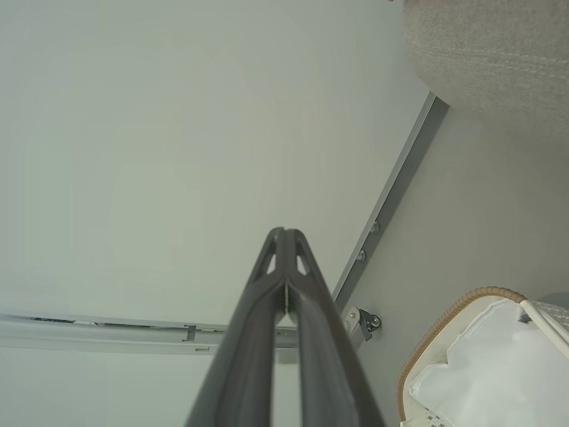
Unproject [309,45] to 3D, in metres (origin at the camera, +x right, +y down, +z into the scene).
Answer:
(0.047, -0.319, 0.550)

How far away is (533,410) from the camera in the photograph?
1.229 ft

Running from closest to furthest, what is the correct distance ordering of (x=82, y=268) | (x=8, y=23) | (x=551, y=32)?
(x=551, y=32) → (x=8, y=23) → (x=82, y=268)

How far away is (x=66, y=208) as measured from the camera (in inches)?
24.26

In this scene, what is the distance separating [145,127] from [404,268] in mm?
680

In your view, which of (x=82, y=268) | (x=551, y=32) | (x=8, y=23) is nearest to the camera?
(x=551, y=32)

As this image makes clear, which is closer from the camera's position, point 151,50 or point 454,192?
point 151,50

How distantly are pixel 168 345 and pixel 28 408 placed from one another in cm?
30.6

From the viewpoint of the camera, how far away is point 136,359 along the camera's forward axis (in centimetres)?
70.8

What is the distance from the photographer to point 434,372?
0.467 m

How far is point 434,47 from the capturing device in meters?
0.266

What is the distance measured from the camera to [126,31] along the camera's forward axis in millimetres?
487

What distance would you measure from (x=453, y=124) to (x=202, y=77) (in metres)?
0.551

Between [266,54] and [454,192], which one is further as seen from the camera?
[454,192]

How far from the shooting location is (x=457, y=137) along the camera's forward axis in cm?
64.0

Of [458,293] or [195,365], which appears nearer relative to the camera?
[458,293]

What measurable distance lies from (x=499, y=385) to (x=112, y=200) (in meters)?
0.780

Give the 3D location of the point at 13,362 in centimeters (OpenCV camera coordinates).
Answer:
(-60.5, 33.4, 60.4)

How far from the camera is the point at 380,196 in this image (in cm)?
75.4

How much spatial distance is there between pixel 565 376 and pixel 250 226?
0.605m

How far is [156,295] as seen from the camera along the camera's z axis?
0.798 m

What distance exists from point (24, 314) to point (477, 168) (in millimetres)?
1155

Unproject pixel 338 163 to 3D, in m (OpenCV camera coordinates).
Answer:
(0.127, -0.118, 0.688)
